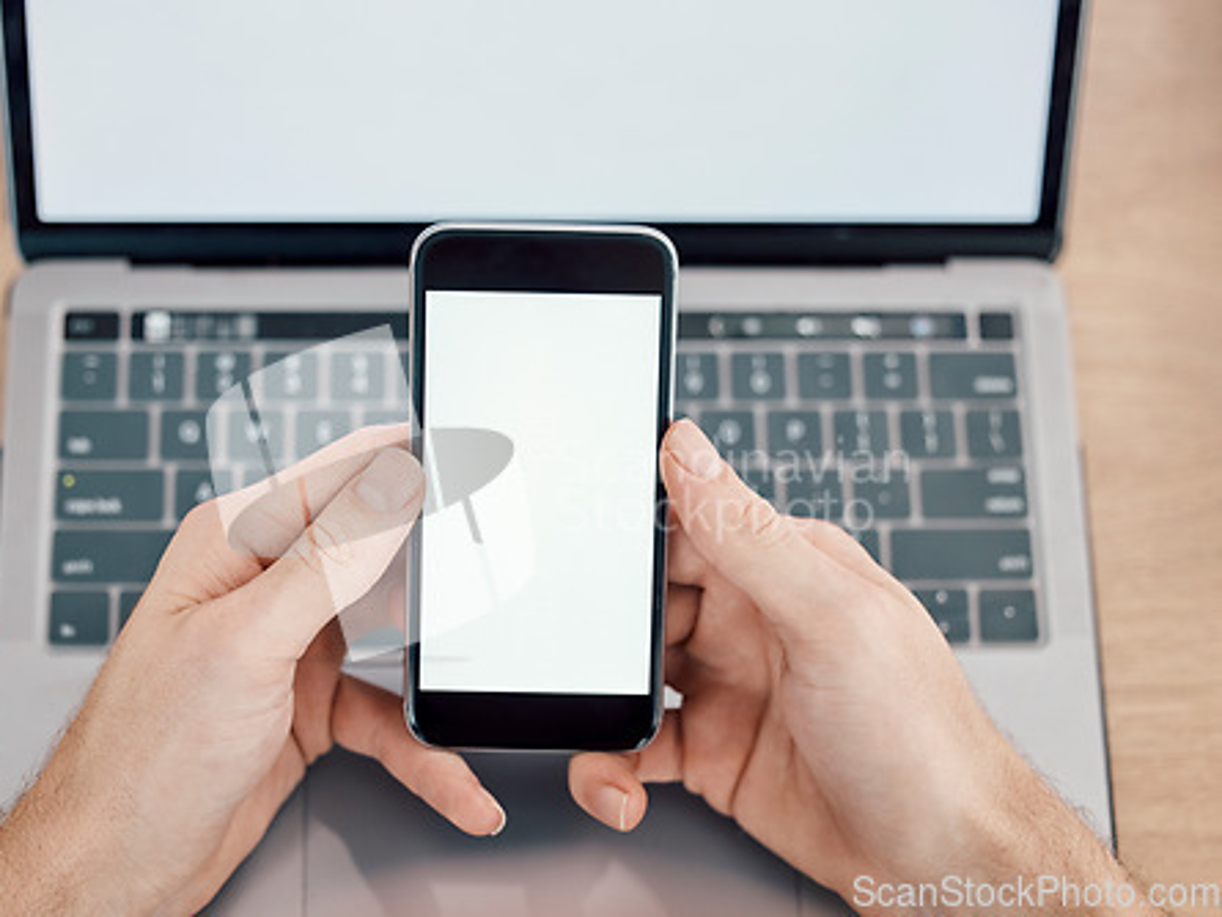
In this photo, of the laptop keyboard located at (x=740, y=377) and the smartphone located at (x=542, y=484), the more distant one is the laptop keyboard.
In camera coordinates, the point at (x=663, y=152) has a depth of 18 inches.
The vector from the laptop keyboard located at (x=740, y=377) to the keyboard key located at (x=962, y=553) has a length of 3 inches.
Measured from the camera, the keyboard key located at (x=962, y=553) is 18 inches away.
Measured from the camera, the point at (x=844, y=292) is 19 inches away.
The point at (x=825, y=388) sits 18 inches from the camera.
